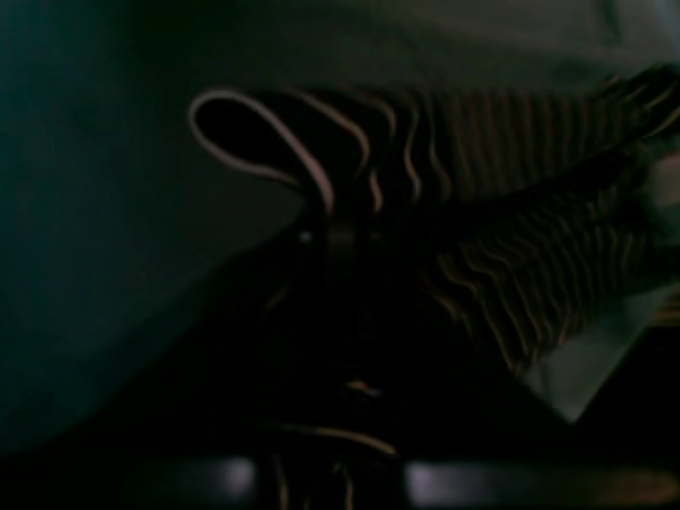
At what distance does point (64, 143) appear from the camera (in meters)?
0.156

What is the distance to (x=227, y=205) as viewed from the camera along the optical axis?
19.6cm

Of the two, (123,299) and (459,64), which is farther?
(459,64)

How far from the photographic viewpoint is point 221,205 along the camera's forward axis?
0.194 m

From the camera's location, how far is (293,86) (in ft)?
0.731

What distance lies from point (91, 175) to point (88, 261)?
37 mm

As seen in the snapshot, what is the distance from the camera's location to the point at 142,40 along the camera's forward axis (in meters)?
0.178

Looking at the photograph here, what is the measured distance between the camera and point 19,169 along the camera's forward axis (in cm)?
14.7

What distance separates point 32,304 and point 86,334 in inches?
0.88

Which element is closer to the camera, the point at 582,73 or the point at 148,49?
the point at 148,49

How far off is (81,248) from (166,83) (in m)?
0.087

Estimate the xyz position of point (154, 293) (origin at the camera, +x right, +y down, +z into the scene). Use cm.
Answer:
(-8.4, 1.7, 17.2)

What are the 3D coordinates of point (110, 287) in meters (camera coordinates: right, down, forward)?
(-0.098, 0.014, 0.161)

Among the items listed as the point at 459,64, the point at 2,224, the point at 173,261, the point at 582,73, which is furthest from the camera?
the point at 582,73

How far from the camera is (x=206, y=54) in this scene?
196 millimetres

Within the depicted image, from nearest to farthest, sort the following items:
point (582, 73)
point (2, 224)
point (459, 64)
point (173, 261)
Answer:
point (2, 224), point (173, 261), point (459, 64), point (582, 73)

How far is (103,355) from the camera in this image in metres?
0.157

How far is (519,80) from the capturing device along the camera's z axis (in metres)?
0.350

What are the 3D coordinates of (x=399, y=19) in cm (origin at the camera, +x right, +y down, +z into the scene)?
(4.2, -16.9, 27.7)

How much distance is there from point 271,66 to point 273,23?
26mm

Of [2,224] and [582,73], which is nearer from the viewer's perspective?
[2,224]

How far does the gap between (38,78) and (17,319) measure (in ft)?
0.318

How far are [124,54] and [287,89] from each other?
8.3 cm
